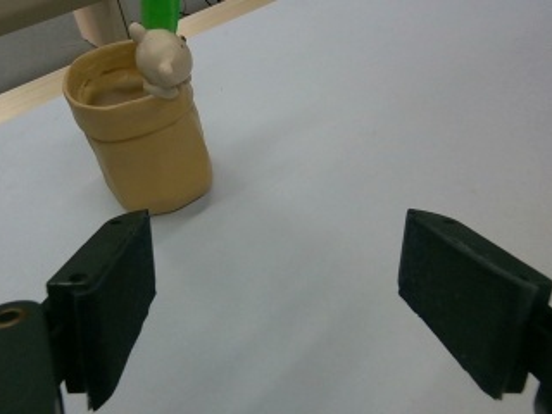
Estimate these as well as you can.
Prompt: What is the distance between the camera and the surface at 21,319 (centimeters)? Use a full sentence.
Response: From the viewpoint of this photo, the surface at 21,319 is 6.0 centimeters away.

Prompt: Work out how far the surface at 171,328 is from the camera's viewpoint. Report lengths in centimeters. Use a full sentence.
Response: The surface at 171,328 sits 18.7 centimeters from the camera.

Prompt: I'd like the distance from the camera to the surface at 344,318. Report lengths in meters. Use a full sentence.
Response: The z-distance from the camera to the surface at 344,318 is 0.192 meters.

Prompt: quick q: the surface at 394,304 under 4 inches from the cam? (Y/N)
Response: N

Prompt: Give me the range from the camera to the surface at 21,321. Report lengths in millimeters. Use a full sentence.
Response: From where the picture was taken, the surface at 21,321 is about 60 millimeters away.

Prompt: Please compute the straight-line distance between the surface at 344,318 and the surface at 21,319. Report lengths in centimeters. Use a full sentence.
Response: The 3D distance between the surface at 344,318 and the surface at 21,319 comes to 15.8 centimeters.

